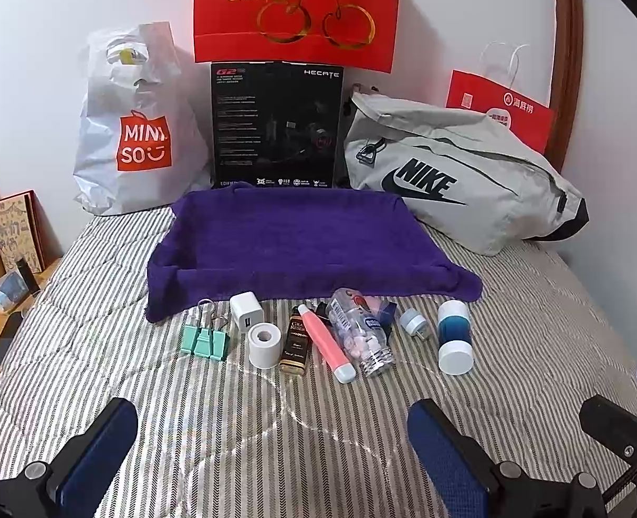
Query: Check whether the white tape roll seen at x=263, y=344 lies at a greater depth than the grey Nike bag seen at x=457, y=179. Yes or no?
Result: no
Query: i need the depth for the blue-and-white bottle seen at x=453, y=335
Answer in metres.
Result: Somewhere near 0.290 m.
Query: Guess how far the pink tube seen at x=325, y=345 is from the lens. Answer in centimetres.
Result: Looks like 28.3 cm.
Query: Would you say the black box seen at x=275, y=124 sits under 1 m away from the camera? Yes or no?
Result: yes
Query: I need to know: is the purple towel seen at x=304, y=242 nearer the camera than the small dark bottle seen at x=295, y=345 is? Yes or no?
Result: no
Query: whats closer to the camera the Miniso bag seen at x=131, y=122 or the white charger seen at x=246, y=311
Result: The white charger is closer to the camera.
